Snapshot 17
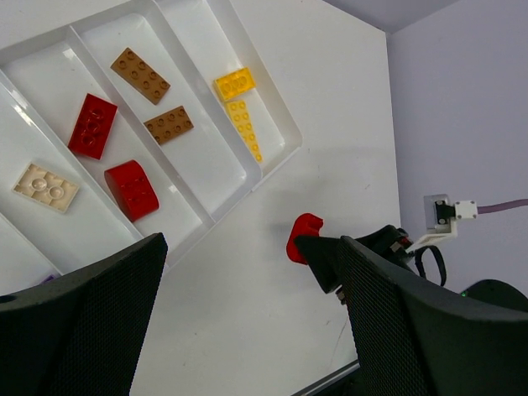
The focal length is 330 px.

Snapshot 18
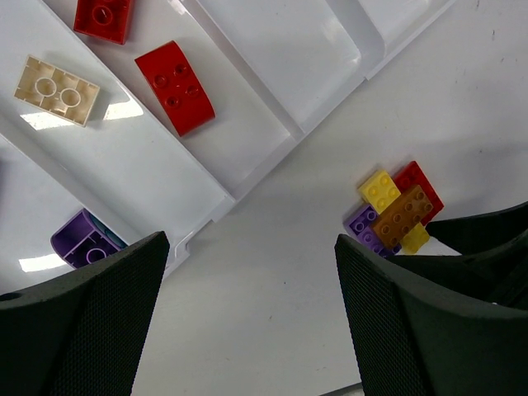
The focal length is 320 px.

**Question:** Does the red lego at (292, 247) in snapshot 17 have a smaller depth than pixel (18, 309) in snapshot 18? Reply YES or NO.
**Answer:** NO.

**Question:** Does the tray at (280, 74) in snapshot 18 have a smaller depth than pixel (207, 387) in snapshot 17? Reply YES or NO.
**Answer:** YES.

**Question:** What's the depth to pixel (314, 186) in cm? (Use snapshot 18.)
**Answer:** Approximately 31.2 cm.

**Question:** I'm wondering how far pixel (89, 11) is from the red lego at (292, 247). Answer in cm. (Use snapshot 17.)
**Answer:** Approximately 35.4 cm.

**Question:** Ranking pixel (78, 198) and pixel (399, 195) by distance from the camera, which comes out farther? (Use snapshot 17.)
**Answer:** Pixel (399, 195).

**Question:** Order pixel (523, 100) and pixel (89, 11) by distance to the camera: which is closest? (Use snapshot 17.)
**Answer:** Pixel (89, 11).

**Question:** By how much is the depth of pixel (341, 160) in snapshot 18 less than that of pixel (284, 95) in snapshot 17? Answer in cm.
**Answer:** 23.1 cm.

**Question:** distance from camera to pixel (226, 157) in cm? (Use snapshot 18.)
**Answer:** Approximately 28.2 cm.

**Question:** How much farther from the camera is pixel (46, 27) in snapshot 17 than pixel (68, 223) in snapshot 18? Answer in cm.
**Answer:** 10.0 cm.

